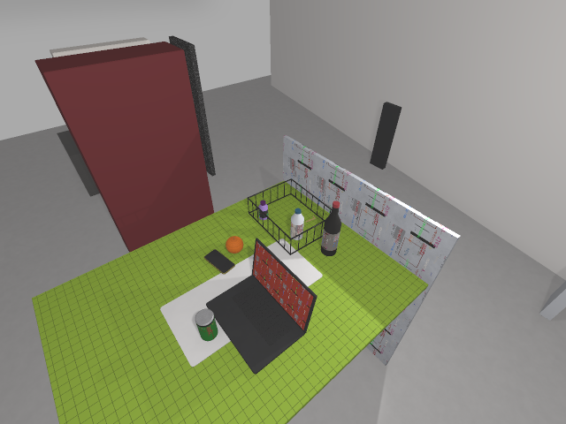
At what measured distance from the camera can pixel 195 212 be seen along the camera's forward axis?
8.350 ft

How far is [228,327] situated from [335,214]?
0.630m

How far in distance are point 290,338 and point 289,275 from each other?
0.797 ft

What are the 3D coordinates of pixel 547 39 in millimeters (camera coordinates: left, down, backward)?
(-1777, -1160, -2027)

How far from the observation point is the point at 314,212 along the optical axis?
1.671 metres

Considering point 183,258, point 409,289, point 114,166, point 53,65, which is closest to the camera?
point 409,289

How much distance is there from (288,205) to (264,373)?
91.3cm

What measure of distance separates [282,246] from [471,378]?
1470 mm

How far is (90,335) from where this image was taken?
1144 mm

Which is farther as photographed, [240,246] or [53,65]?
[53,65]

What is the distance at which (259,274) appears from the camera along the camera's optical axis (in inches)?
50.63

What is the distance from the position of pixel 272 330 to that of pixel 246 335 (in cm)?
10.1

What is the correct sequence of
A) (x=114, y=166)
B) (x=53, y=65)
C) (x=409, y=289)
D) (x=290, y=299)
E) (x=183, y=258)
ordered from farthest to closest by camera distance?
(x=114, y=166) → (x=53, y=65) → (x=183, y=258) → (x=409, y=289) → (x=290, y=299)

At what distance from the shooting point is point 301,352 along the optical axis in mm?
1105

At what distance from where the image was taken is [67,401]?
3.208ft

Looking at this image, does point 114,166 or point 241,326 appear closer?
point 241,326

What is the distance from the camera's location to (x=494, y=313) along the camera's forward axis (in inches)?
85.34

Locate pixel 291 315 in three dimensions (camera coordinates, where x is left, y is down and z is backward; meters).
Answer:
(-0.033, 0.406, -1.181)

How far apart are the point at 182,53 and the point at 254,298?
1515mm

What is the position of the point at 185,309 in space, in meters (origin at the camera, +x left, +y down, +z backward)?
(0.396, 0.396, -1.226)

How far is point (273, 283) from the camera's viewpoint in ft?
3.990

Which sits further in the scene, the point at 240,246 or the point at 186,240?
the point at 186,240

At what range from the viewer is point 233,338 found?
1125 millimetres
